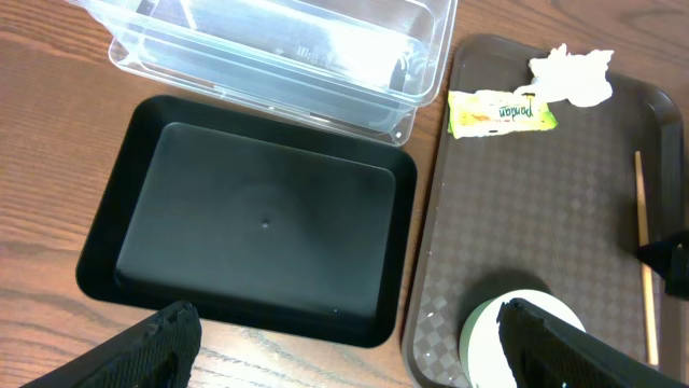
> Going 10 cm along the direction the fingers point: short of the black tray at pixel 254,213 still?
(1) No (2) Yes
2
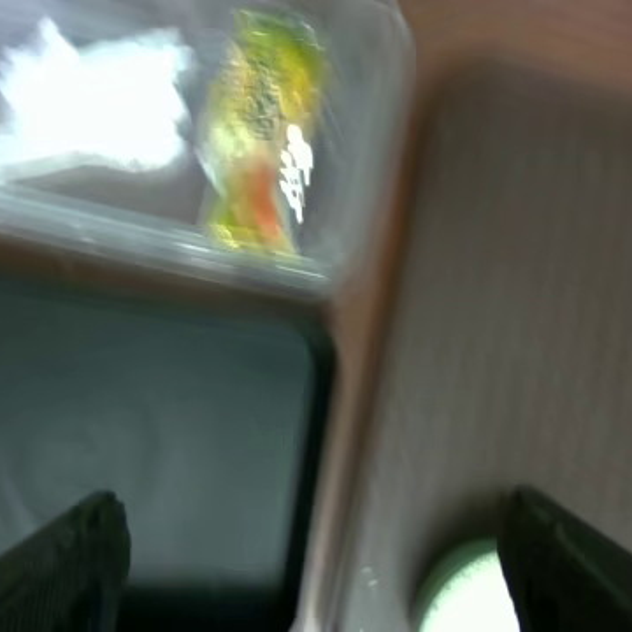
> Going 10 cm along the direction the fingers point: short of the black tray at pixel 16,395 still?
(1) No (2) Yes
2
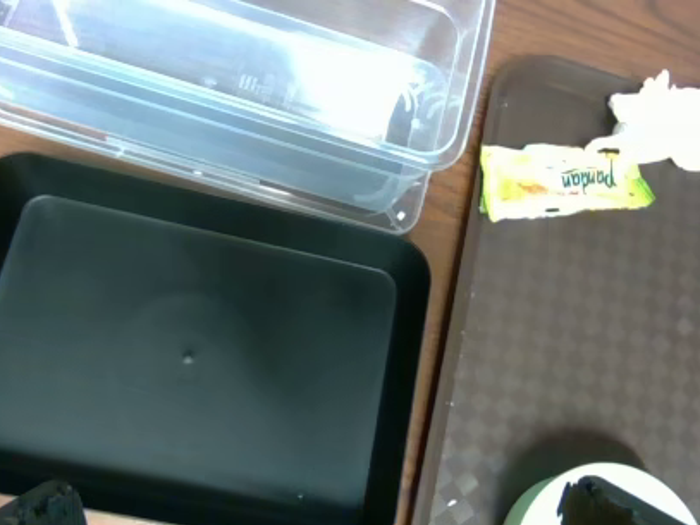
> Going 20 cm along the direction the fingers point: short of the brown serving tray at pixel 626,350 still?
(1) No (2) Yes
2
